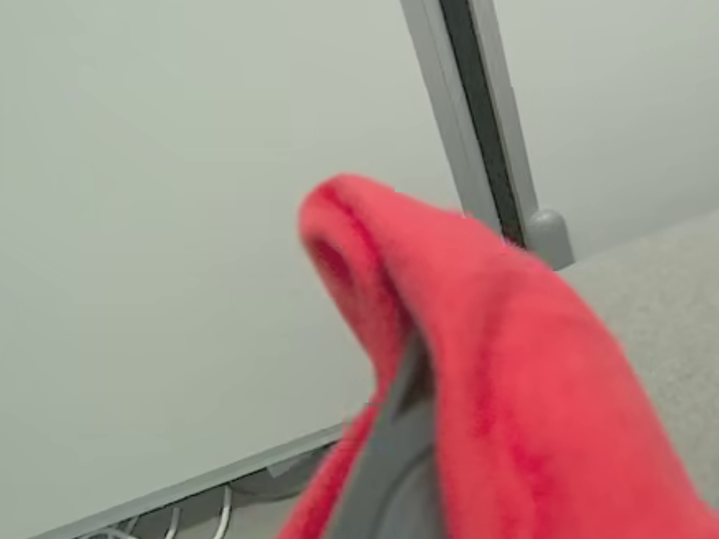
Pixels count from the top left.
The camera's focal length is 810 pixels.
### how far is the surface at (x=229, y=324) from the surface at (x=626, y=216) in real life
406 mm

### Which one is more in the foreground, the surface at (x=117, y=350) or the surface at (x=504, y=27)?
The surface at (x=504, y=27)

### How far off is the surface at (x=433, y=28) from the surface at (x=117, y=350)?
414 mm

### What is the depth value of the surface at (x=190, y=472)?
872 mm

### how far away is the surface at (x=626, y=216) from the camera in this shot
792 mm

